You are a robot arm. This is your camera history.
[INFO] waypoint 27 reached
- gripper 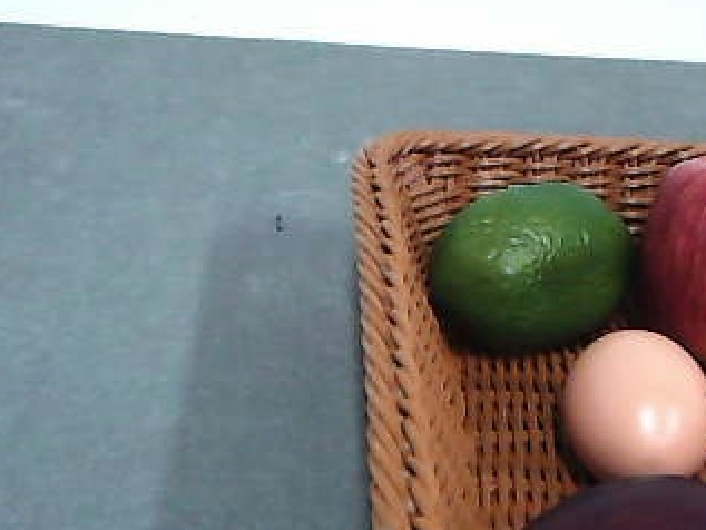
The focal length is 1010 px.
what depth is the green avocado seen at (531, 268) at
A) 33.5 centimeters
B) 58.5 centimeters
A) 33.5 centimeters
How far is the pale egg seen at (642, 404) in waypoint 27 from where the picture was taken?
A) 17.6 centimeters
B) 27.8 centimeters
B) 27.8 centimeters
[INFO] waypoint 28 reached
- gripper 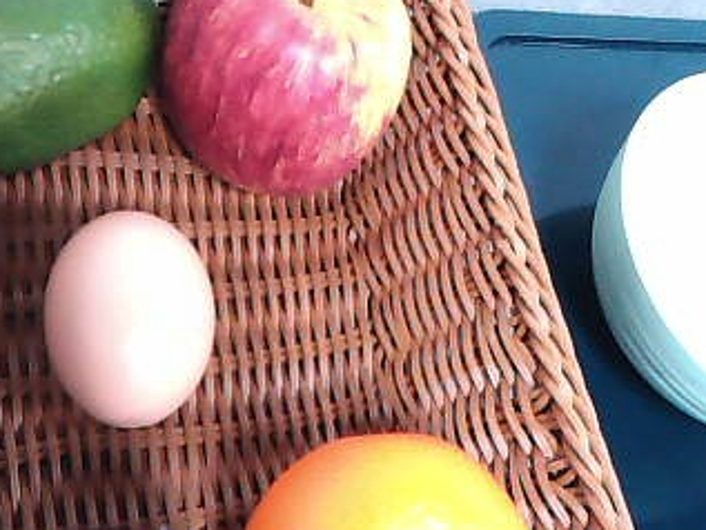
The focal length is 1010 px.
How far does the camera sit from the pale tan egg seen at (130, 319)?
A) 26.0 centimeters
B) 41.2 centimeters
A) 26.0 centimeters
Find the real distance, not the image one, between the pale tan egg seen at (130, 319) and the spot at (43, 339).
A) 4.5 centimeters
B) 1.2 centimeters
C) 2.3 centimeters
A) 4.5 centimeters
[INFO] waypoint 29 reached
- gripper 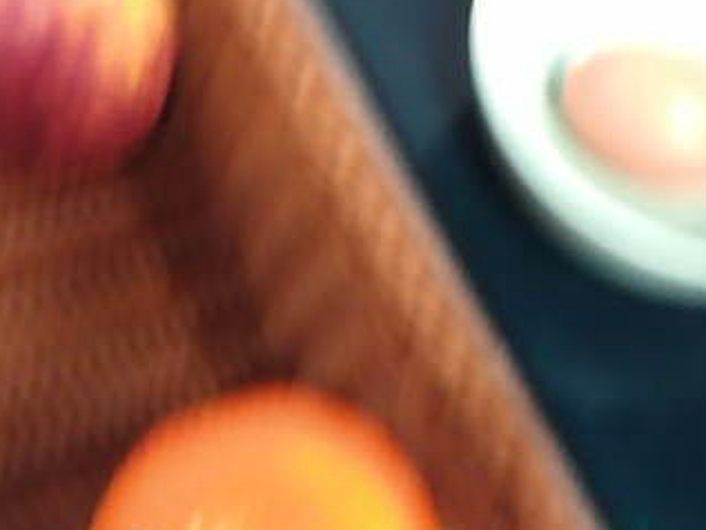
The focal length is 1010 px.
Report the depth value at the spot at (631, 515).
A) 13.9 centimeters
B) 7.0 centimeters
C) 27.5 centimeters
C) 27.5 centimeters
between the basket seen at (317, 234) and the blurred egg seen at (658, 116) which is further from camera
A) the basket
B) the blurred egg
B) the blurred egg
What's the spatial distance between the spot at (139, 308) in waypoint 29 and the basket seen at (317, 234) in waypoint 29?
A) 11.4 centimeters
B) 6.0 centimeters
B) 6.0 centimeters
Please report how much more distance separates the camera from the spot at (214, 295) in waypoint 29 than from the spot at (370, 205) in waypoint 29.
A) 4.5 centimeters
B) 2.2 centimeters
A) 4.5 centimeters
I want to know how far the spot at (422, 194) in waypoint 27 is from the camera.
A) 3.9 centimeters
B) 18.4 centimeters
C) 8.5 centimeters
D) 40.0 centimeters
D) 40.0 centimeters
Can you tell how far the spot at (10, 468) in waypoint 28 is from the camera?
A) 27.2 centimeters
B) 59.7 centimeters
A) 27.2 centimeters
